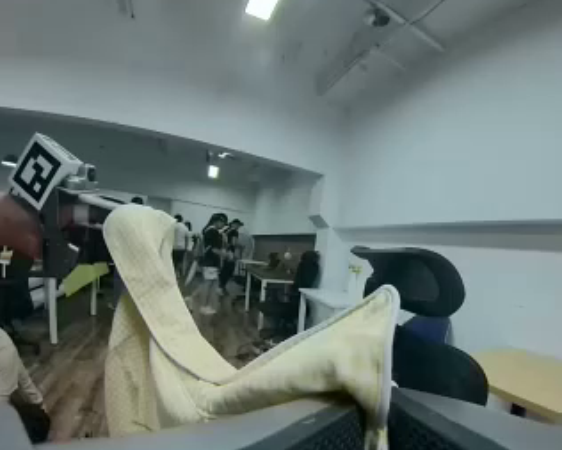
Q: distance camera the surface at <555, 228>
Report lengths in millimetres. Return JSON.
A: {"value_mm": 930}
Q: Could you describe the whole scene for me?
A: This is a wide-angle view of an indoor workspace with white walls, a wood-look floor and ceiling lights. A pale yellow cloth with a light edge drapes across the foreground, near a device carrying a black-and-white patterned cube on the left. Further back, a few people stand among desks and chairs, and a black office chair and a light wooden table are on the right.
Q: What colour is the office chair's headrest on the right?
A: It is black.
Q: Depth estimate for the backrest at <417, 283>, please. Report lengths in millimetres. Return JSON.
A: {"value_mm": 501}
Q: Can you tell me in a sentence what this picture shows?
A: A pale yellow cloth is held up in the foreground of an office-like room, with chairs, tables and several people behind it.
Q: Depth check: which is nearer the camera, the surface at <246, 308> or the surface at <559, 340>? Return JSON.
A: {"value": "surface at <559, 340>"}
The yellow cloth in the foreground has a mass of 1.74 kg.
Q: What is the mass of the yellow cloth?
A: 1.74 kg
